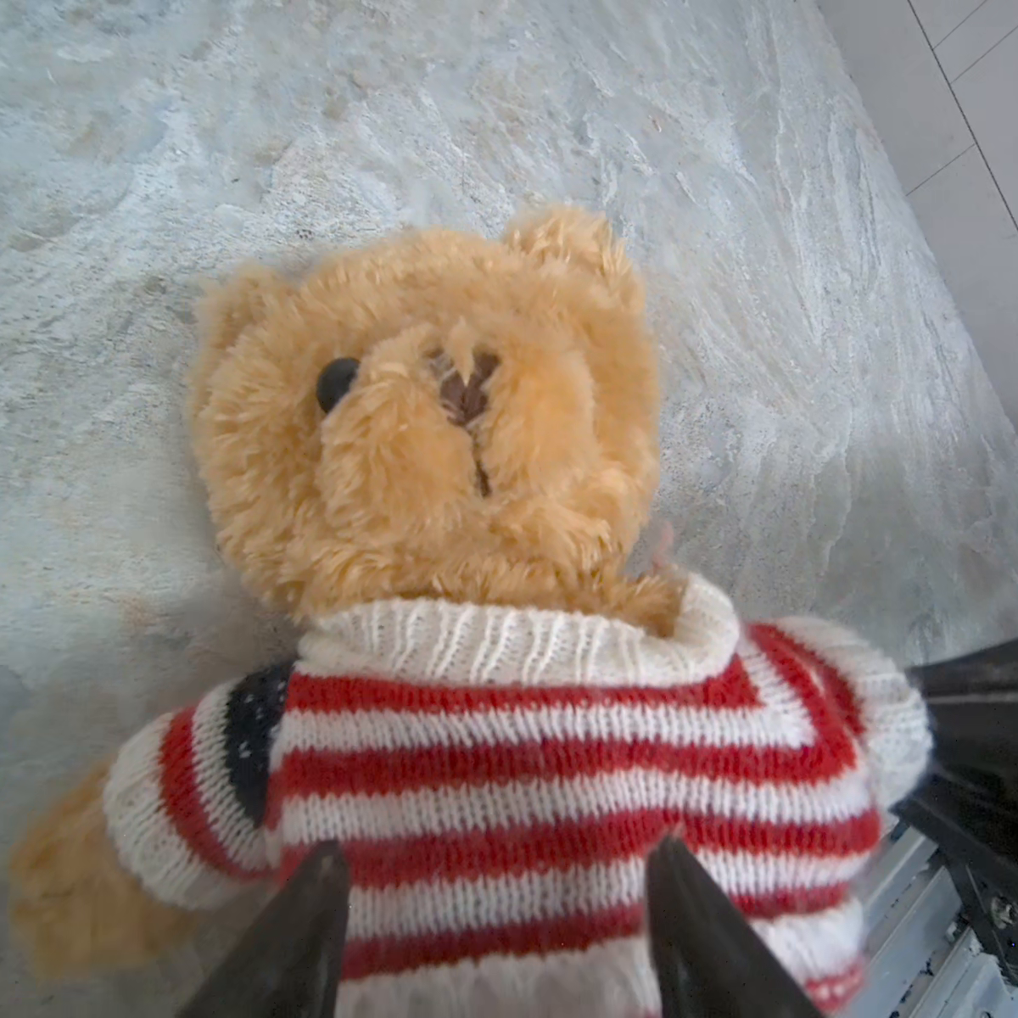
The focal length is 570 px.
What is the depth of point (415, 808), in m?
0.122
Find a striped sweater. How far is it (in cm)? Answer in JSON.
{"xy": [499, 747], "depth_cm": 12.3}
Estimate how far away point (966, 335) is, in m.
0.518
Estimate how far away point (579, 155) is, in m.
0.311
